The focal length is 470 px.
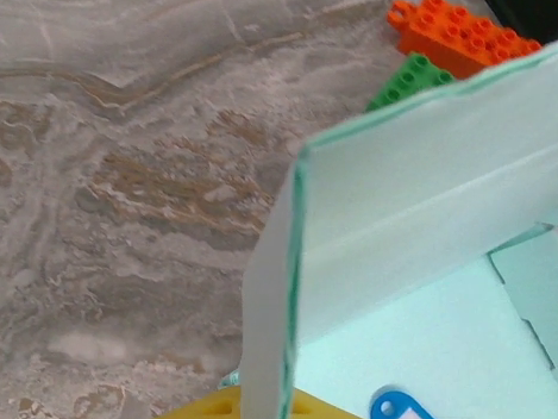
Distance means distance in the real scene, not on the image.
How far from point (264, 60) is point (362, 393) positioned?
0.630 feet

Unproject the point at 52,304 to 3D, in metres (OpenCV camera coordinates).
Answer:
(-0.103, 0.043, 0.203)

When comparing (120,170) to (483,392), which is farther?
(120,170)

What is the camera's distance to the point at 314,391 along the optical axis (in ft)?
0.662

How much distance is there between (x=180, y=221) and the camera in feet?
0.757

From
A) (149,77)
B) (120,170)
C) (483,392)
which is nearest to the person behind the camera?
(483,392)

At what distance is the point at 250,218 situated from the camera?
0.239m

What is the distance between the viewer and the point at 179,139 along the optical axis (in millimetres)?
249

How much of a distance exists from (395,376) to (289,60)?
0.614ft

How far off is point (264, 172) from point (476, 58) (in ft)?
0.479

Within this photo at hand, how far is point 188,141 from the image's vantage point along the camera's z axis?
250 mm

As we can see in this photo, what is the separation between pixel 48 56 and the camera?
255 millimetres

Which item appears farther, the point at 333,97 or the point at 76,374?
the point at 333,97

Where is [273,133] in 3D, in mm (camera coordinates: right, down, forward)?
(-4, -42, 262)

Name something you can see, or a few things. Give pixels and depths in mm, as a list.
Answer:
- label (418, 418): 199 mm

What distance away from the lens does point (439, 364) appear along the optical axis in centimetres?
21.5

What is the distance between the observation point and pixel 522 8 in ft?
1.054

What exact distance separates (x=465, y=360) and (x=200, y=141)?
0.170m
